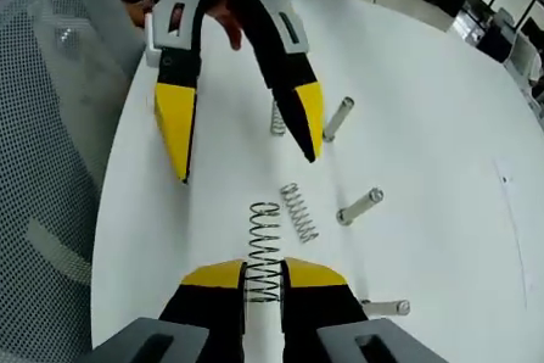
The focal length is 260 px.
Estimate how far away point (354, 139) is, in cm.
27.4
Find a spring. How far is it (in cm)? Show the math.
Location: (295, 201)
Endpoints: (287, 184), (310, 239)
Size in pixels = √((310 − 287)² + (239 − 184)²) = 60 px
Physical size ≈ 5.3 cm
Depth = focal length × physical size / size in pixels = 260 × 5.3 / 60 = 23.0 cm
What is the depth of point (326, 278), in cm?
8.4
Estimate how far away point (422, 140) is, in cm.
29.6
